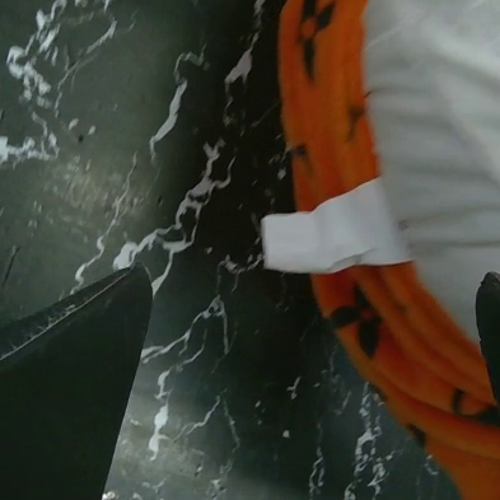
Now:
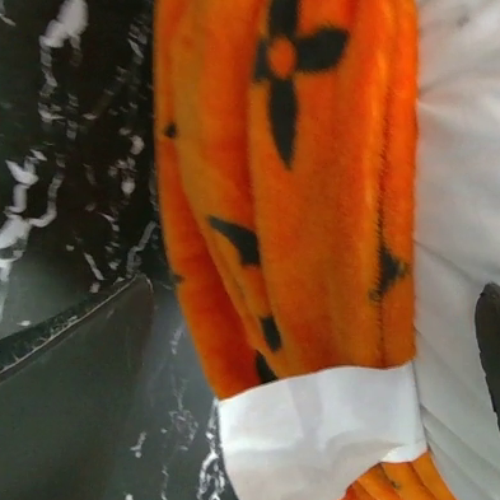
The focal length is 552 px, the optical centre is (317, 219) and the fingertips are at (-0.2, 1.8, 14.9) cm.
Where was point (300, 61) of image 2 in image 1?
[317, 27]
